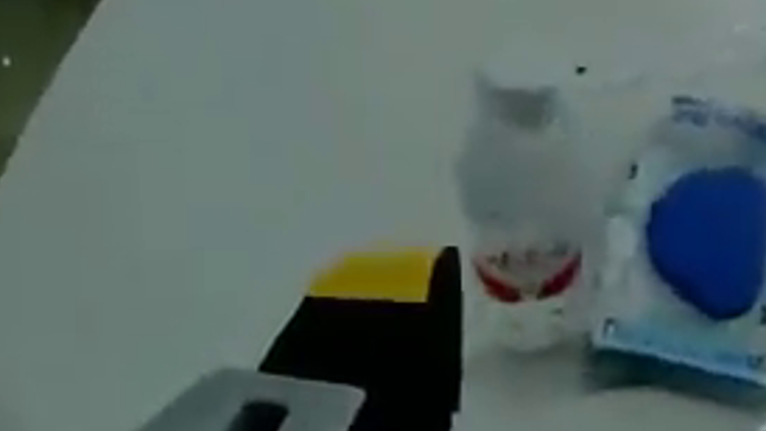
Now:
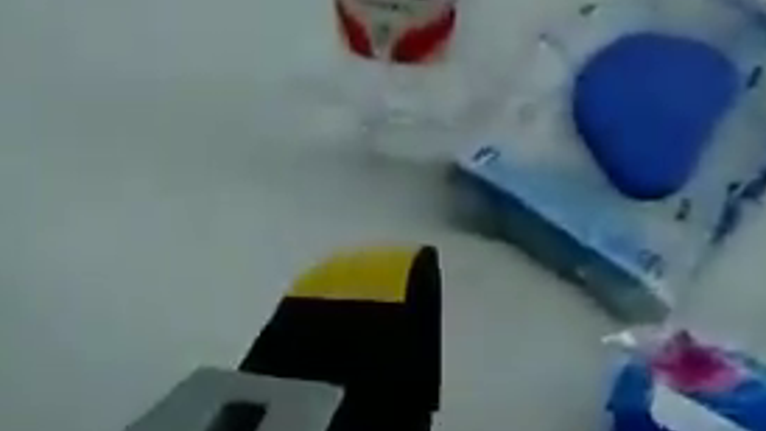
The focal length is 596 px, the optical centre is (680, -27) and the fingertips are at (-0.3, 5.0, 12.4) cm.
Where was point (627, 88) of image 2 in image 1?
[688, 229]
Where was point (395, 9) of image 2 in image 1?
[536, 269]
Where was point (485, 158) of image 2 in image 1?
[610, 329]
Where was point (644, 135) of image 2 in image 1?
[716, 266]
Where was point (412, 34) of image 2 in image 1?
[552, 280]
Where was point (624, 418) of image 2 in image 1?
out of view
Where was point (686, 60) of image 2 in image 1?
[723, 188]
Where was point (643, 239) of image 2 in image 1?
[746, 349]
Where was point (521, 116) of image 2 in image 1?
[618, 283]
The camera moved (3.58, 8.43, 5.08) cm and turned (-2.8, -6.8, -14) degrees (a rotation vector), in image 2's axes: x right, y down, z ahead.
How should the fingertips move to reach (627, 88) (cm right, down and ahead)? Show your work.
Match in image 1: (688, 229)
Lens distortion: too large to triangulate
Depth by eye ≈ 28.9 cm
Right of the camera = (x − centre x) × depth / focal length = (627 − 680) × 28.9 / 596 = -2.6 cm
Down from the camera = (y − centre y) × depth / focal length = (88 − (-27)) × 28.9 / 596 = 5.6 cm
From the fingertips = (right, down, depth) − fingertips = (-2.6, 5.6, 28.9) − (-0.3, 5.0, 12.4) = (-2.3, 0.6, 16.5) cm
If I closed now, would that point be between the fingertips? no
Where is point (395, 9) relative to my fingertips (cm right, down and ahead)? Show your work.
Match in image 1: (536, 269)
Lens distortion: too large to triangulate
Depth by eye ≈ 18.2 cm
Right of the camera ≈ -9.5 cm
Down from the camera ≈ 1.2 cm
From the fingertips = (right, down, depth) − fingertips = (-9.5, 1.2, 18.2) − (-0.3, 5.0, 12.4) = (-9.2, -3.8, 5.8) cm
If I closed now, would that point be between the fingertips? no
